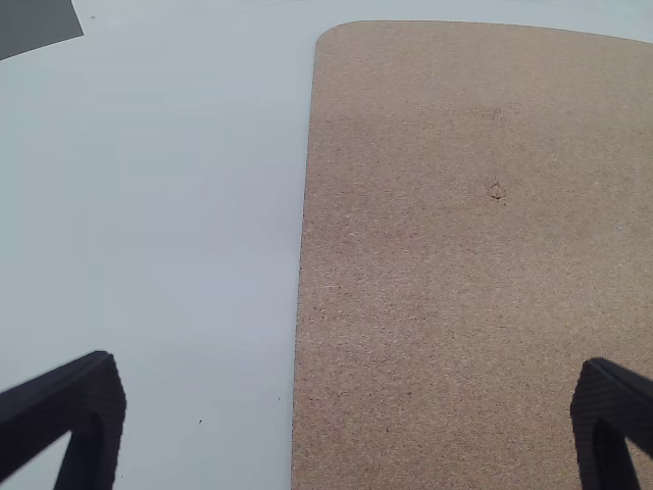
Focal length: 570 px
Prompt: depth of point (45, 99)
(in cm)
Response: 42.7 cm

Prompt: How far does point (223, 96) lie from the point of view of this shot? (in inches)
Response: 15.9 in

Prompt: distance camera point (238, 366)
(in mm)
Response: 295 mm

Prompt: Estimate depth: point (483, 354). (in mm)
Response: 291 mm

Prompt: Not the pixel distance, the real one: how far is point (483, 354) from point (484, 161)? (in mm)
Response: 134 mm

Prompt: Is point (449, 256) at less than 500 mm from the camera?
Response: Yes

